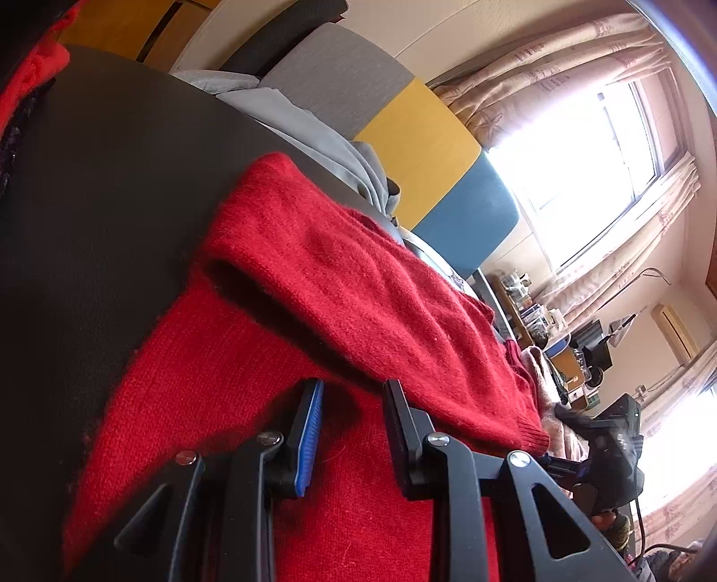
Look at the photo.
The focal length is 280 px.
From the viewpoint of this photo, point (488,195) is 0.940 m away.
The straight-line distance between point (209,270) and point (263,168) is 0.106 m.
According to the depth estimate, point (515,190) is 1.179 m from the camera.
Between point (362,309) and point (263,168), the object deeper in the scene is point (263,168).
